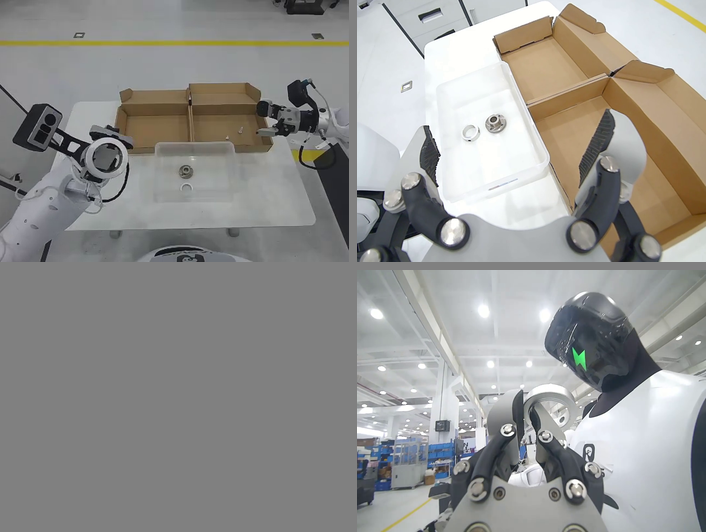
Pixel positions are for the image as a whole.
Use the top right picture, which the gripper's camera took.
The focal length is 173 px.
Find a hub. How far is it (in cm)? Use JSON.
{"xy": [496, 122], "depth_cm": 43.8}
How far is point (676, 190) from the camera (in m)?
0.304
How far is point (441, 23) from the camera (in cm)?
98.3
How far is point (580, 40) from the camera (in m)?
0.496
